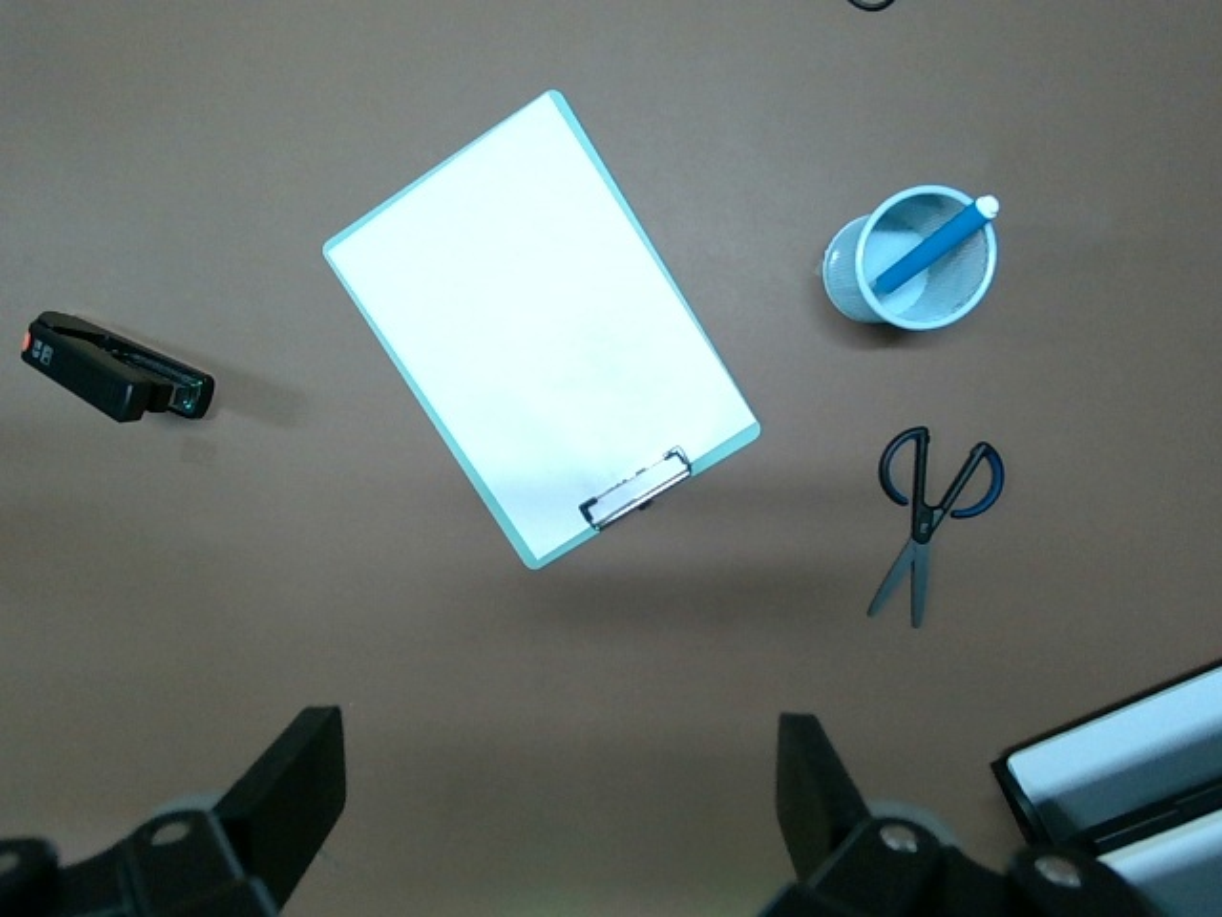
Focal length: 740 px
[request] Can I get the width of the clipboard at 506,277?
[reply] Approx. 22.1 centimetres.
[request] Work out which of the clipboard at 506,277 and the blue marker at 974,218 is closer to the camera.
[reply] The blue marker.
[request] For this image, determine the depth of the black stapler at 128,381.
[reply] Approx. 51.6 centimetres.
